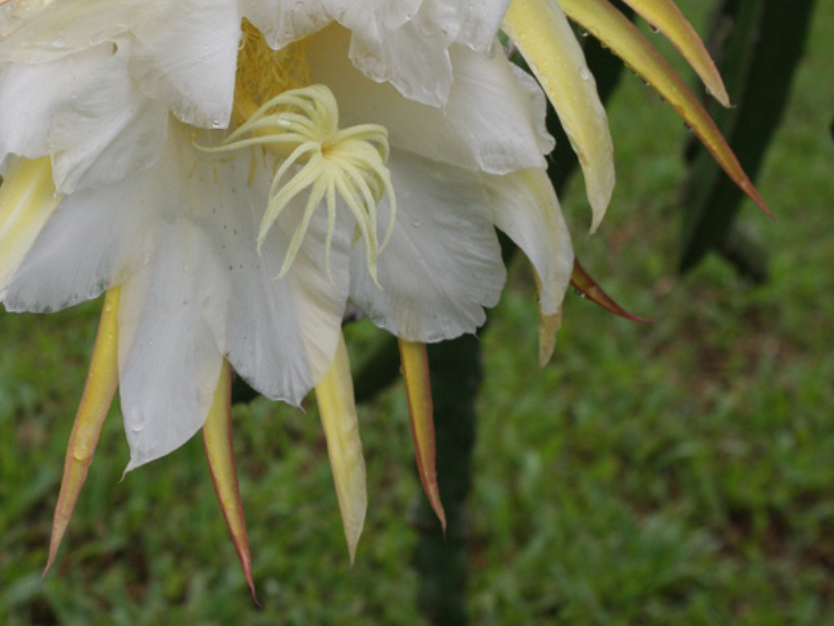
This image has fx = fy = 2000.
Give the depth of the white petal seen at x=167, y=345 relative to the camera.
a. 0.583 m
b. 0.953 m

a.

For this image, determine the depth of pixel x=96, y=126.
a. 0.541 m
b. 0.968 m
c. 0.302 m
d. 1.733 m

a.

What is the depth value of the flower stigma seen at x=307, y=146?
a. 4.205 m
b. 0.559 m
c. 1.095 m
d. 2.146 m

b.

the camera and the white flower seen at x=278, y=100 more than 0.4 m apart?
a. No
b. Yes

b.

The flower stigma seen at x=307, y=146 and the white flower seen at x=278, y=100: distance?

0.017 m

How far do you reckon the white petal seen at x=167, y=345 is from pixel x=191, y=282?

0.020 m

